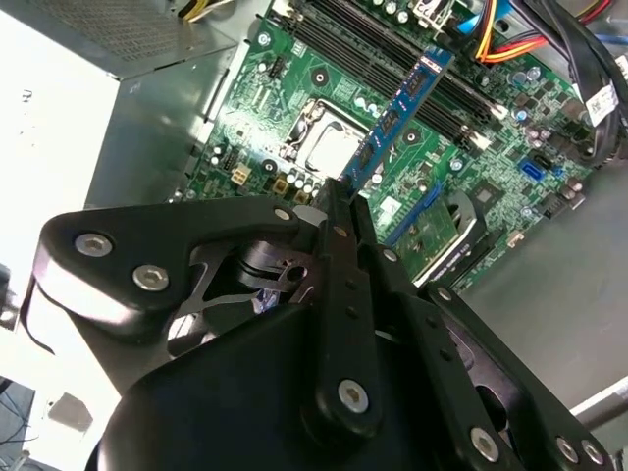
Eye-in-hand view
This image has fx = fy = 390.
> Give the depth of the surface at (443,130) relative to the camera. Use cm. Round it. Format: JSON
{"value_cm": 26}
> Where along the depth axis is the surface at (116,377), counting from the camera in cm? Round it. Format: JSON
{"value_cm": 7}
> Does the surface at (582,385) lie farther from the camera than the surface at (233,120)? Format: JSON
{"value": false}
